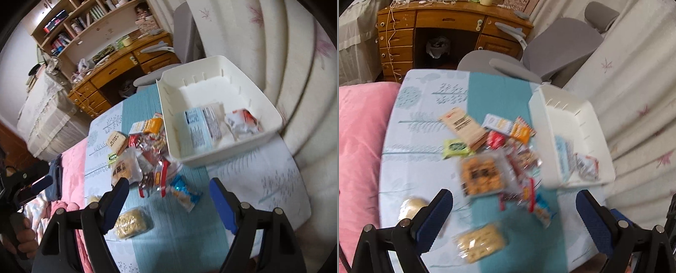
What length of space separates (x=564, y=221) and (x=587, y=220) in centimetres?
33.5

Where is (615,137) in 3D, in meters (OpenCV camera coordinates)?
(0.392, -0.003, 0.457)

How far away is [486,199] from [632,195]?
47.3 centimetres

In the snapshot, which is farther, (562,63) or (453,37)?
(453,37)

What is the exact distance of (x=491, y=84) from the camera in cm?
49.8

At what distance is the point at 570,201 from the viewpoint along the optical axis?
15.23 inches

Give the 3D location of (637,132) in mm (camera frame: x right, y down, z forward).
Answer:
(399, -22, 341)

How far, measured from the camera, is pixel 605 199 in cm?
44.1

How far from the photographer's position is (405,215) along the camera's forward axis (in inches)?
8.63

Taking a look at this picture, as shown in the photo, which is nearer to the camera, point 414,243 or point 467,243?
point 414,243

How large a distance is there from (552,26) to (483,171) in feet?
3.277

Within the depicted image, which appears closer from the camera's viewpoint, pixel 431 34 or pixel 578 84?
pixel 578 84

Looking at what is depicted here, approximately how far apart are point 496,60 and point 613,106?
0.474 m

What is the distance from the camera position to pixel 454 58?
1471 millimetres

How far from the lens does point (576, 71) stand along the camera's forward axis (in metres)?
0.624

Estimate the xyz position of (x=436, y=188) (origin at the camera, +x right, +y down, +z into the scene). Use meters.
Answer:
(-0.152, 0.108, 0.287)

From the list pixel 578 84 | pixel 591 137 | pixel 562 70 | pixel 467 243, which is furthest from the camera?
pixel 562 70

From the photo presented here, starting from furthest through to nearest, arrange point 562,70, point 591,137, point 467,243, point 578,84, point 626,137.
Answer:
point 562,70, point 578,84, point 591,137, point 626,137, point 467,243

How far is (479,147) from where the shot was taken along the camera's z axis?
0.352 metres

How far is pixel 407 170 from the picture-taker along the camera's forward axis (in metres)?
0.279

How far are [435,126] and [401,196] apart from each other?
7.37 inches

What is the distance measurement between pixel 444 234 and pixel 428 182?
0.113 meters

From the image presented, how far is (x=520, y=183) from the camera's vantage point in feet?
1.113
